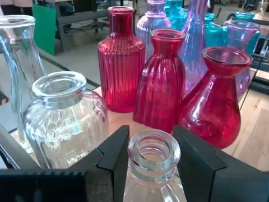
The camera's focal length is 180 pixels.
In the comparison between point (97, 86) and point (49, 55), the closer to the camera is point (97, 86).
Seen from the camera, point (241, 21) lies at a depth of 232 millimetres.
The camera is separated from point (216, 135) by 183 millimetres.
Of point (237, 127) and point (154, 124), the one farther from the camera is point (154, 124).
Relative to the camera, point (14, 82) sits at a depth of 162 millimetres.
The direct distance between point (97, 86) and point (237, 127) works out to 2150 millimetres.
The real-world distance between point (49, 55) and point (216, 135) is approximately 3338 millimetres.
